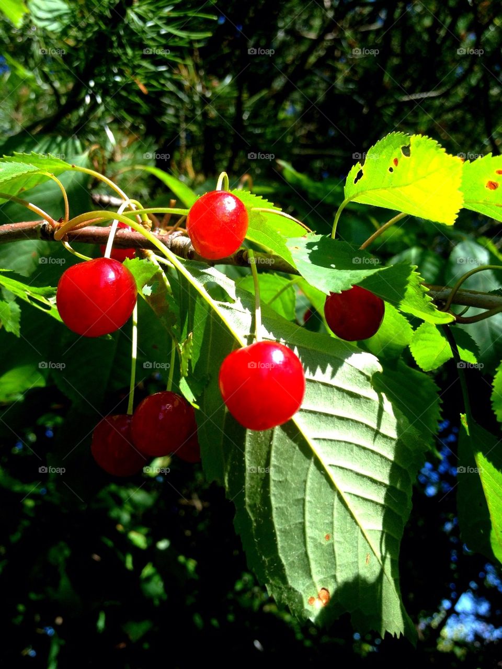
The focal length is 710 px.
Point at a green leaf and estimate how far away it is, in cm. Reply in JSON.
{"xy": [309, 468], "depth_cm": 16.0}
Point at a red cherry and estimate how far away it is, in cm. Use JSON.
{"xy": [262, 385], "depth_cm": 13.5}
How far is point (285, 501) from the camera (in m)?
0.160
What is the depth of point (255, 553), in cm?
15.9
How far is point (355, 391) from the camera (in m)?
0.163
